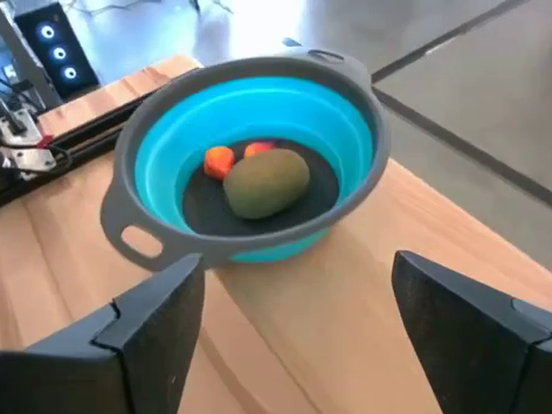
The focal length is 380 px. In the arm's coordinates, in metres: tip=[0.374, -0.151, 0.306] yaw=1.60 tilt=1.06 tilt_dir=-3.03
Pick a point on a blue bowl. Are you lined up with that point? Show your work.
Blue bowl: at (361, 117)
Going straight down, the gripper lands at: (324, 411)
Gap right in the picture ≈ 0.048 m
Gap up in the picture ≈ 0.194 m
Picture right, in the arm's axes = (cos(yaw), sin(yaw)) = (cos(1.60), sin(1.60)) = (-0.029, 1.000)
Picture up, in the arm's axes = (-sin(yaw), cos(yaw)) = (-1.000, -0.029)
Move = gap right × picture right + gap up × picture up = 0.048 × (-0.029, 1.000) + 0.194 × (-1.000, -0.029) = (-0.195, 0.042) m
New position = tip + move = (0.374, -0.151) + (-0.195, 0.042) = (0.179, -0.109) m
Length of the move = √((-0.195)² + 0.042²) = 0.199 m
Lined up (within 0.02 m)? 0.199 ≥ 0.02, so no
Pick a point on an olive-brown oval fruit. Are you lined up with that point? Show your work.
Olive-brown oval fruit: at (264, 185)
Going straight down, the gripper lands at: (324, 411)
Gap right in the picture ≈ -0.031 m
Gap up in the picture ≈ 0.144 m
Picture right, in the arm's axes = (cos(yaw), sin(yaw)) = (cos(1.60), sin(1.60)) = (-0.029, 1.000)
Picture up, in the arm's axes = (-sin(yaw), cos(yaw)) = (-1.000, -0.029)
Move = gap right × picture right + gap up × picture up = -0.031 × (-0.029, 1.000) + 0.144 × (-1.000, -0.029) = (-0.143, -0.035) m
New position = tip + move = (0.374, -0.151) + (-0.143, -0.035) = (0.231, -0.186) m
Length of the move = √((-0.143)² + (-0.035)²) = 0.147 m
Lined up (within 0.02 m)? 0.147 ≥ 0.02, so no
